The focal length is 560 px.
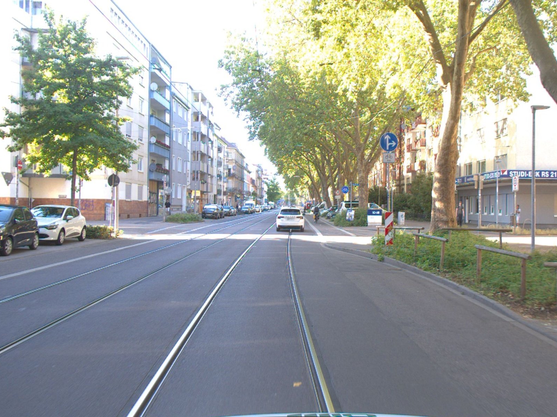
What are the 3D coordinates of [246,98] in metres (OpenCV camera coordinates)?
(-2.77, -9.23, 49.62)

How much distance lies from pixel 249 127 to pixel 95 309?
42.3 meters

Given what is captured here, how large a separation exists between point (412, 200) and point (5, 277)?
56321mm

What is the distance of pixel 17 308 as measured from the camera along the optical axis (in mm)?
8552

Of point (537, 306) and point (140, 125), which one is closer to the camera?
point (537, 306)

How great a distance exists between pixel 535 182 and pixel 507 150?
2760 cm

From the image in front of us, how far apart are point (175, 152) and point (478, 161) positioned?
124 ft

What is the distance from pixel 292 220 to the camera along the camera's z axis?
33605 millimetres

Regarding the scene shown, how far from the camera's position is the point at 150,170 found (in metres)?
59.5

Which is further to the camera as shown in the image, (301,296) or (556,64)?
(556,64)

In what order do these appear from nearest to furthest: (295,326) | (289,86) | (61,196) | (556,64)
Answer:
(295,326) → (556,64) → (61,196) → (289,86)

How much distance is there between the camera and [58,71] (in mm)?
25892

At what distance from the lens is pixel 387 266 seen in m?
15.5

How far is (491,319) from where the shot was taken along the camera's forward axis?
8.12 meters

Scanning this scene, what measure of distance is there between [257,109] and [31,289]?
1583 inches

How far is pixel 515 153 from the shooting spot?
41908 millimetres

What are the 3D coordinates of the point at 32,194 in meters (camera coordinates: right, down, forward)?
(-19.77, -1.13, 46.14)

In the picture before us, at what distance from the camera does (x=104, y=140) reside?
26.4 meters

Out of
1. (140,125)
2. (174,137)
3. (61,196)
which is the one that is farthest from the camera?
(174,137)

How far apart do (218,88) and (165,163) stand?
2005 centimetres

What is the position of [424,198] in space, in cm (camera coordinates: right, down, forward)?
(1516, -101, 5769)

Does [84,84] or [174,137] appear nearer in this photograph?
[84,84]

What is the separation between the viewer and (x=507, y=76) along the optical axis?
93.1 feet
